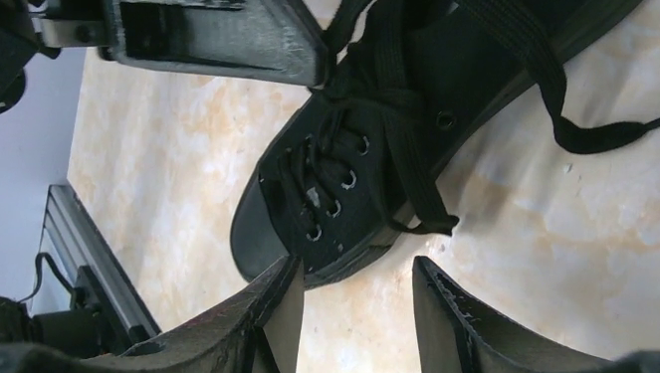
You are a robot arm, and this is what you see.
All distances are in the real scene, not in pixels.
- how far the spot at (353, 93) from the spot at (297, 259)
- distance from the spot at (353, 93) to the spot at (297, 259) is roughly 0.065 m
- If I'm looking through this camera, how far away is the spot at (289, 340)?
- The estimated depth of the spot at (289, 340) from the camera is 0.128 m.
- how far between the spot at (24, 205) and the spot at (13, 143)
- The distance separating the spot at (24, 205) and the spot at (13, 143) is roughly 0.103 m.
- How far do you reckon the spot at (575, 276) is from the spot at (491, 279)?
- The vector from the spot at (575, 276) to the spot at (491, 279) has a length of 0.036 m.
